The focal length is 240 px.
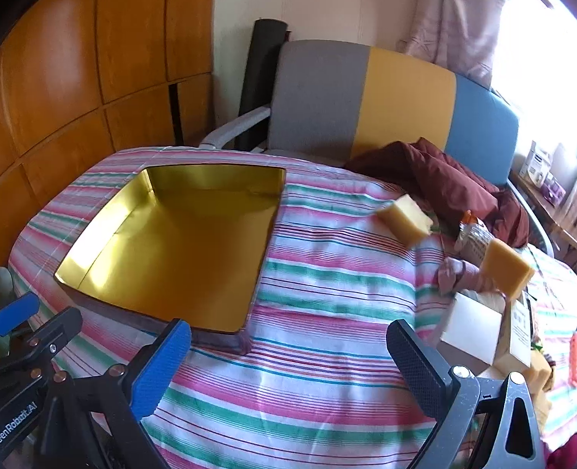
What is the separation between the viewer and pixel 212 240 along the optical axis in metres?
0.322

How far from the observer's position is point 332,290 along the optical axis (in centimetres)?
26.0

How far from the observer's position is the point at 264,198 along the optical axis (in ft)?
1.281

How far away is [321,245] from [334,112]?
2.541 feet

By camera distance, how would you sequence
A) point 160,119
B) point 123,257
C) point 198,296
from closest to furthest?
point 198,296 → point 123,257 → point 160,119

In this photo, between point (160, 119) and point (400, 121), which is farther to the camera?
point (160, 119)

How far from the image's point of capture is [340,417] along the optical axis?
0.507ft

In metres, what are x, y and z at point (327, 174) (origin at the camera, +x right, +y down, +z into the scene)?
(0.080, -0.123, 0.469)

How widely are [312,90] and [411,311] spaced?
92.9 centimetres

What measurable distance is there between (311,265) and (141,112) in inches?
39.58

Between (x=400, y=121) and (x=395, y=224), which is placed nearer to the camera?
(x=395, y=224)

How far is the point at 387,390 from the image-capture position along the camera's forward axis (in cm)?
17.1

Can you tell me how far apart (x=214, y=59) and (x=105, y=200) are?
45.85 inches

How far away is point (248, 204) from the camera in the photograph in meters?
0.383

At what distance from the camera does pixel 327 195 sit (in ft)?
1.365

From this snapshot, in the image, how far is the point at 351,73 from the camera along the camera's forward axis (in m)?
0.771

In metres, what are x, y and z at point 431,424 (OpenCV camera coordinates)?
(0.140, 0.179, 0.138)

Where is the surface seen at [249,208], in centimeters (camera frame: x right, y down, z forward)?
(-6.3, -4.3, 37.6)

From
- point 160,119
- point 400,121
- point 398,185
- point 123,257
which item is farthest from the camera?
point 160,119

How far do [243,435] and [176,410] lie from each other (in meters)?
0.066

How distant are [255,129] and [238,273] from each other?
948 mm

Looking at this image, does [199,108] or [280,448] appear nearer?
[280,448]

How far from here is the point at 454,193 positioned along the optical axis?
1.153ft
